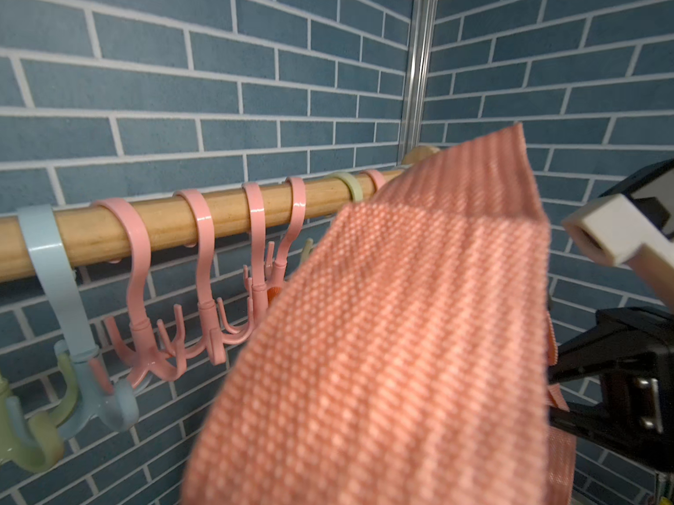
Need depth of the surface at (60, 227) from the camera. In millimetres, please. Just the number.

133

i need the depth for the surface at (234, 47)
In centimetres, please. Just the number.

36.1

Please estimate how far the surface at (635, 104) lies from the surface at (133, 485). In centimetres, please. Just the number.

90.3

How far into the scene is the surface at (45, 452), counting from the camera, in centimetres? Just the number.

14.1

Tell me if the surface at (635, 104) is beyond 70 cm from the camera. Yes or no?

no

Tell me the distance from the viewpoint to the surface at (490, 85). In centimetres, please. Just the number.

58.7

